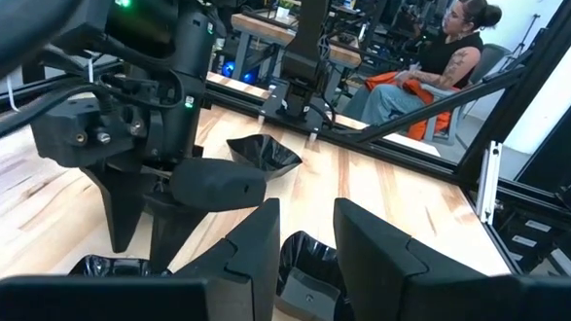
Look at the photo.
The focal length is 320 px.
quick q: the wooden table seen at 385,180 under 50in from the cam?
Yep.

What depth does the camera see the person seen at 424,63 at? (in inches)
72.9

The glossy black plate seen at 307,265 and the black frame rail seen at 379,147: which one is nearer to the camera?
glossy black plate

